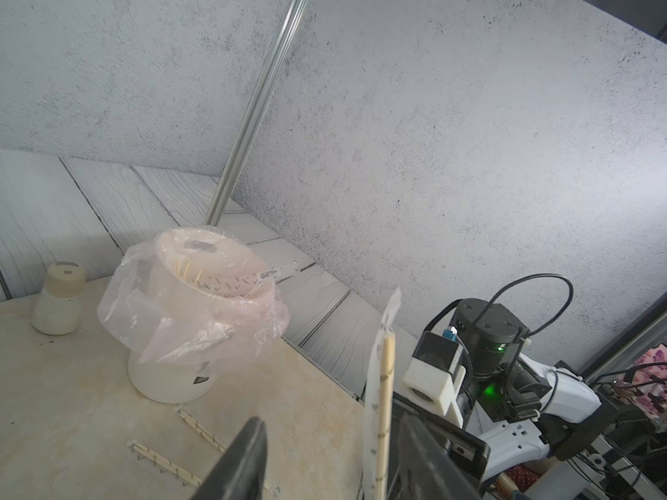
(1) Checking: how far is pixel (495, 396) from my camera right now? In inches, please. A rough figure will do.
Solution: 12in
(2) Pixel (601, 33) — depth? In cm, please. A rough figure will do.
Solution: 55cm
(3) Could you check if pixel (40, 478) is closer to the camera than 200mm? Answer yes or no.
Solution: No
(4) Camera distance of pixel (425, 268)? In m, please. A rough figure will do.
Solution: 0.71m
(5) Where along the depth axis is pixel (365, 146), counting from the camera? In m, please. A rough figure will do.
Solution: 0.71m
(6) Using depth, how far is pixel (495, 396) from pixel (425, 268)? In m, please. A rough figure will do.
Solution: 0.42m
